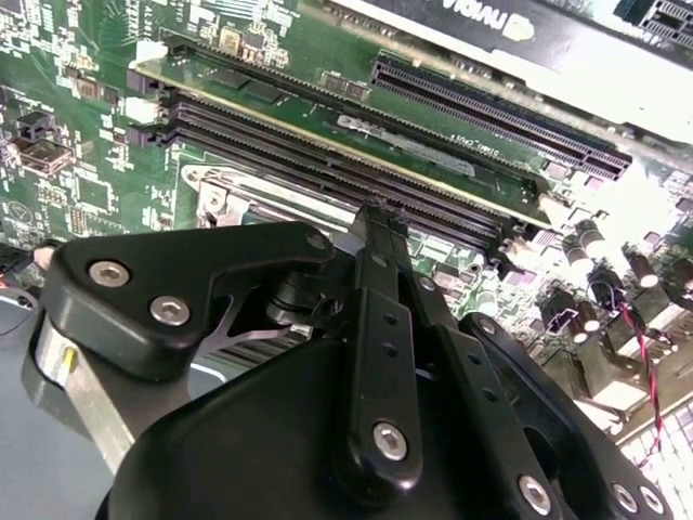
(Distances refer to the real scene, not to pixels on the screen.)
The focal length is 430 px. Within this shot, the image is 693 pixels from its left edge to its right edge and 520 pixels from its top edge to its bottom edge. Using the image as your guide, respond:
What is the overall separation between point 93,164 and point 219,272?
5.45 inches

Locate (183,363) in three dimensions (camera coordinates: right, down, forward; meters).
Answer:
(-0.027, 0.018, 0.071)

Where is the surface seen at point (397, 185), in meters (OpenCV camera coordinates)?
(0.020, -0.027, 0.162)

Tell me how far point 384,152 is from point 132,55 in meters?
0.101

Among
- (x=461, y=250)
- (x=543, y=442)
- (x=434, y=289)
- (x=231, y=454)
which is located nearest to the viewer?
(x=231, y=454)

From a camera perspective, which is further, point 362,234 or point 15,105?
point 15,105

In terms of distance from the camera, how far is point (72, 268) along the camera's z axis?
2.71 inches

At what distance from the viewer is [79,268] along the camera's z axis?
7.0cm

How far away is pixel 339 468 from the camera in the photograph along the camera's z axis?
6.1 centimetres

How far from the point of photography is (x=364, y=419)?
0.063 meters

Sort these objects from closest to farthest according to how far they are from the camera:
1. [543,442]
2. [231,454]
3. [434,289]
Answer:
[231,454] < [543,442] < [434,289]

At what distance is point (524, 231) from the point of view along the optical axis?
0.520ft

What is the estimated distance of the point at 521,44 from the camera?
7.2 centimetres

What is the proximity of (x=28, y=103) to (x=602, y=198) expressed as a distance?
0.749ft

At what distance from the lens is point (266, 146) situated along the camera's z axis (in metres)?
0.162

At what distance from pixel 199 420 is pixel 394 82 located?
0.380 ft

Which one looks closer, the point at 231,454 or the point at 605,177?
the point at 231,454

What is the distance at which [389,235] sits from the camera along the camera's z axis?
0.144 metres

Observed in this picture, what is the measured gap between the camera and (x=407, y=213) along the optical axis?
16.7cm

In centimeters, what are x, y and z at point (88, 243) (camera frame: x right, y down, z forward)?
(-4.5, -0.3, 7.5)

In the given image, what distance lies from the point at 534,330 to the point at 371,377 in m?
0.153

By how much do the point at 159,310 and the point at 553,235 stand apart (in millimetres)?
131

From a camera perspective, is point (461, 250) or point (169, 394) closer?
point (169, 394)
